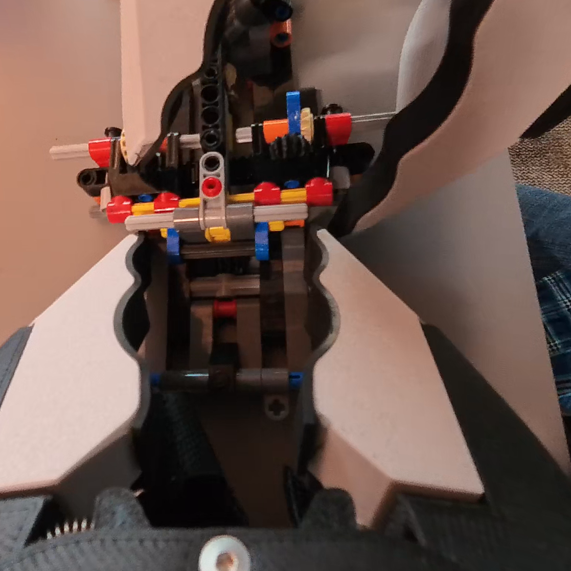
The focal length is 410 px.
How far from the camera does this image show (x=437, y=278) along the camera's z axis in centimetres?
15.5

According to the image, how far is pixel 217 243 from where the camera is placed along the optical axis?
130mm

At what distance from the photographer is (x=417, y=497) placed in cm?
6.4

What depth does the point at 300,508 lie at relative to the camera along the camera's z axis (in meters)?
0.134

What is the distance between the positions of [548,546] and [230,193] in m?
0.115

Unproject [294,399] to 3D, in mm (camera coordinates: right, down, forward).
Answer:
(1, 38, 142)

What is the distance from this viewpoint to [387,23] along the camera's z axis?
177 millimetres

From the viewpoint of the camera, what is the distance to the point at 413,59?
13.2 cm

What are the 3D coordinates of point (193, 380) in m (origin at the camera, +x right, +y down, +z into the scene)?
(-0.030, 0.029, 0.123)

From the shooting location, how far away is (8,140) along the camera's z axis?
156 mm

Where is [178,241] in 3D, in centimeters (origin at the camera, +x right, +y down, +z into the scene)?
(-3.5, -1.4, 12.4)

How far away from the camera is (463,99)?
9.5 cm

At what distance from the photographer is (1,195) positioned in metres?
0.151
